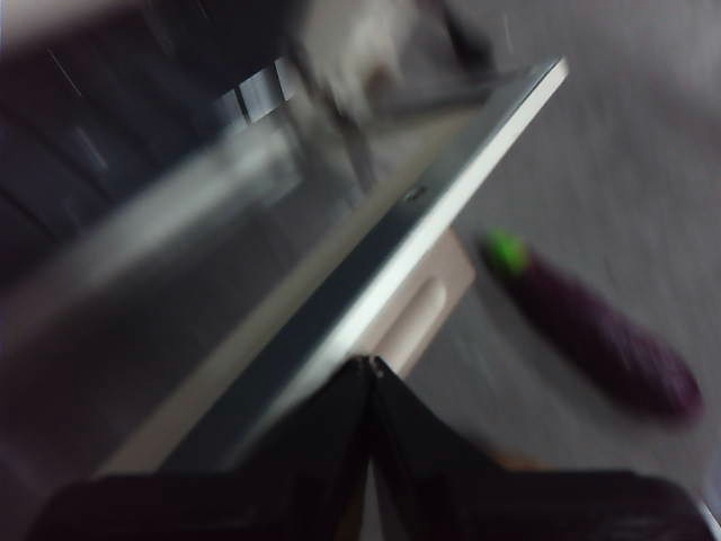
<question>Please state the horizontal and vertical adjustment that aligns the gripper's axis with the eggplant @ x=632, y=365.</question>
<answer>right: 0.159 m and down: 0.092 m</answer>
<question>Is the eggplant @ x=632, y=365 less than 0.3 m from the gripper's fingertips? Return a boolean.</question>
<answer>true</answer>
